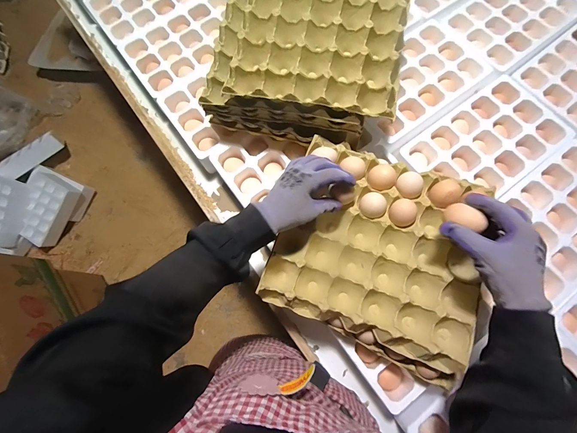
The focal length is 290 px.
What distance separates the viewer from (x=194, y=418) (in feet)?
0.727

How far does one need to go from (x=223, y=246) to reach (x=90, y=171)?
5.454 ft

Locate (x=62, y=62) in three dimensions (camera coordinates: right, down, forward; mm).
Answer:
(-1369, -931, 1731)

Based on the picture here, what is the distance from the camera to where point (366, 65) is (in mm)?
469

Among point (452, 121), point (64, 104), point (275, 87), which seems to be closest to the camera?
point (275, 87)

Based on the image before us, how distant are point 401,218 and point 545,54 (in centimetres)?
56.0

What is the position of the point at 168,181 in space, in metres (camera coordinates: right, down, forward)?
(-0.654, -0.188, 1.553)

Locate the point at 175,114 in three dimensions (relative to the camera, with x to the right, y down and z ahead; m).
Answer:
(-0.240, -0.216, 0.609)

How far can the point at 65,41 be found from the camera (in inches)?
67.67

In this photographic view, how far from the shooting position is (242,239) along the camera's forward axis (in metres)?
0.355

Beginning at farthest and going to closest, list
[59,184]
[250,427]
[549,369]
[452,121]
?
[59,184] > [452,121] > [549,369] > [250,427]

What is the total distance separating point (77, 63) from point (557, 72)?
7.452 feet

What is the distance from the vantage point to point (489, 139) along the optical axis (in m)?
0.586

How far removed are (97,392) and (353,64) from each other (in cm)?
52.4

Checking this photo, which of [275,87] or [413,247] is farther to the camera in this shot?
[275,87]

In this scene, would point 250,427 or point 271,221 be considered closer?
point 250,427

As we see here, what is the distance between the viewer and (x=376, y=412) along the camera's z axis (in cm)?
50.5

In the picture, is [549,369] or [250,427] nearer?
[250,427]

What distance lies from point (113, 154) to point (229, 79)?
4.811ft

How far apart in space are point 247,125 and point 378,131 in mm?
258

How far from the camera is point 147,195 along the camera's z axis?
5.107 feet

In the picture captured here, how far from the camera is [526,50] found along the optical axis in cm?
62.4

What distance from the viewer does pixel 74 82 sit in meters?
1.766
